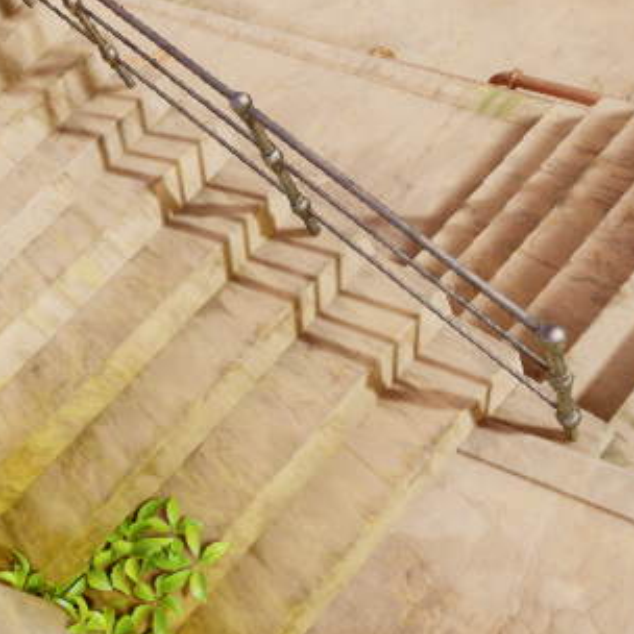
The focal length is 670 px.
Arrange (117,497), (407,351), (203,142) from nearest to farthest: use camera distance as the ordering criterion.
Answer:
(117,497) < (407,351) < (203,142)

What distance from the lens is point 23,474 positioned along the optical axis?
3.41 meters

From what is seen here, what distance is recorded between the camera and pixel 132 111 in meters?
3.88

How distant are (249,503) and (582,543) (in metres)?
1.48

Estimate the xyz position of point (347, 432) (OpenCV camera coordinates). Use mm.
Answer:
(134, 578, 3490)

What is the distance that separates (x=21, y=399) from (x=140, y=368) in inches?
25.8

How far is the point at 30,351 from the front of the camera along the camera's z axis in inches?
143

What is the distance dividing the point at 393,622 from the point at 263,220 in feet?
6.91

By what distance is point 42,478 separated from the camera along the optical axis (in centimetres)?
346

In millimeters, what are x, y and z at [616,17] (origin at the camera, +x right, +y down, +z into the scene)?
(4017, -4107, 9253)

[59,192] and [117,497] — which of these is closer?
[117,497]

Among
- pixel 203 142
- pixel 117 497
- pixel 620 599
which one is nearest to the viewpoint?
pixel 620 599

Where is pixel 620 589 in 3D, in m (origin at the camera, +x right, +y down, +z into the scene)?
(1.22, 1.10, 2.95)

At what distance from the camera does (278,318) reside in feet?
11.4

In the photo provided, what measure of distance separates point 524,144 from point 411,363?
342 cm

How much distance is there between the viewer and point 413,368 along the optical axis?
3569 mm

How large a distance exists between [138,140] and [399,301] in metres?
1.88

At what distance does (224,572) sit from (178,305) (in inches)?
53.8

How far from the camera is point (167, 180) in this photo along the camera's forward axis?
3.72 m

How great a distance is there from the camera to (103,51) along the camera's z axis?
3.74 meters

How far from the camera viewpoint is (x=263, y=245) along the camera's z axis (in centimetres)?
379

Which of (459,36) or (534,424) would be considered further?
(459,36)
